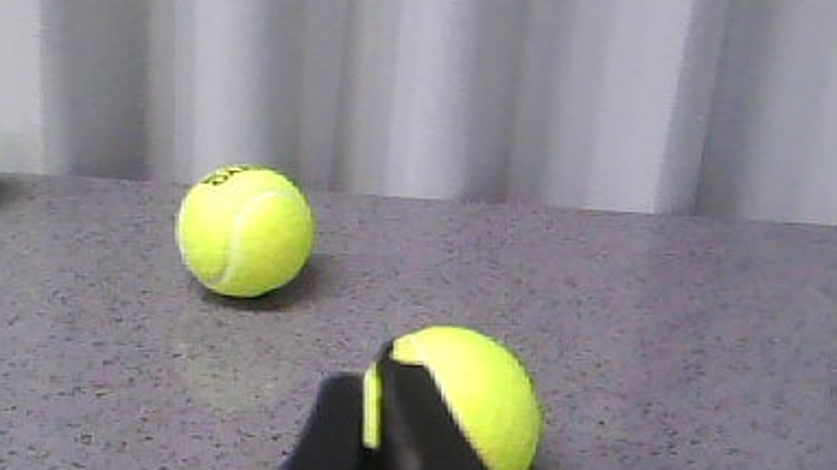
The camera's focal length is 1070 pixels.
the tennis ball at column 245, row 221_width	3 inches
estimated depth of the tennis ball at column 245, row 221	20 inches
